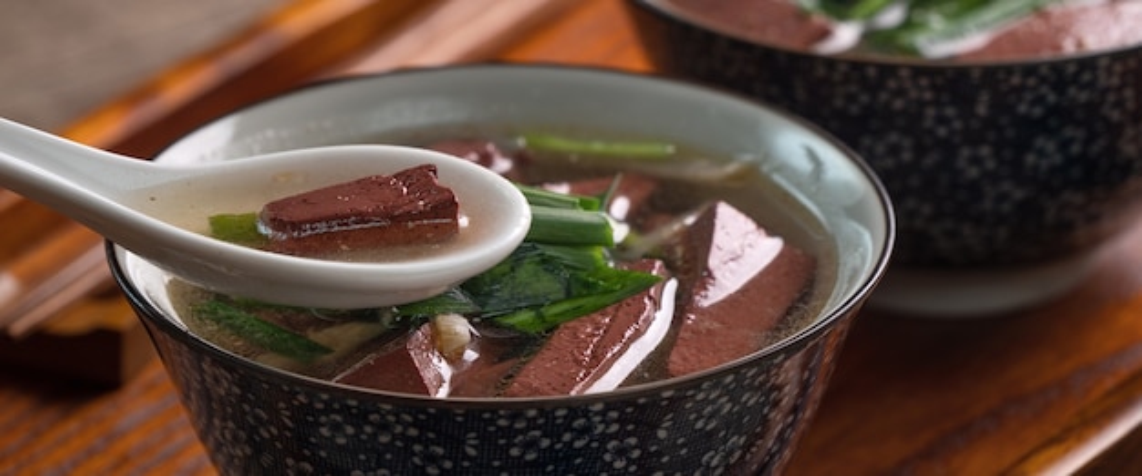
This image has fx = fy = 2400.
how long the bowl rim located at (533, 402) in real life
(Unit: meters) ~0.118 m.
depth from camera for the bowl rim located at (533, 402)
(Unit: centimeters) ~34.5 cm.
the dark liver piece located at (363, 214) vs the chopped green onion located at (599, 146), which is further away The chopped green onion.
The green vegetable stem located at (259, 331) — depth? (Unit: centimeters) ~38.2 cm.
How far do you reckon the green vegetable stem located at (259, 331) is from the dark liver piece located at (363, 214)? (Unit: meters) ~0.026 m.
